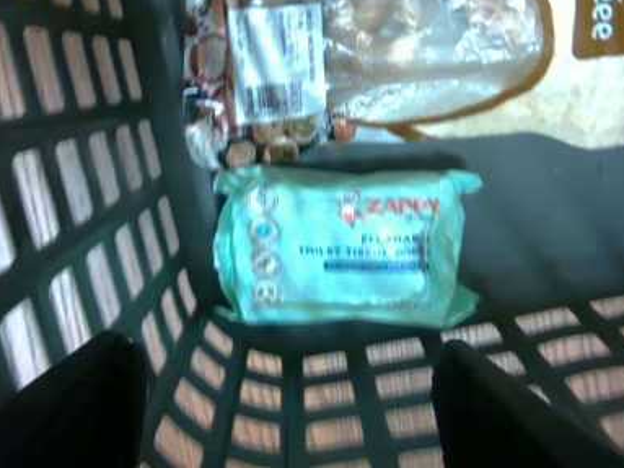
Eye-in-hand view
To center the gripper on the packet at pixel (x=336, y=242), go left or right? right
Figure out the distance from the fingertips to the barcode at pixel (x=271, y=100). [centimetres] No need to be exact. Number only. 15
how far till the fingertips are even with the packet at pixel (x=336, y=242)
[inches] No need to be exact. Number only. 5
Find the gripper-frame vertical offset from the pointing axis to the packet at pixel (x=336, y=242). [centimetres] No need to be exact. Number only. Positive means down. 6
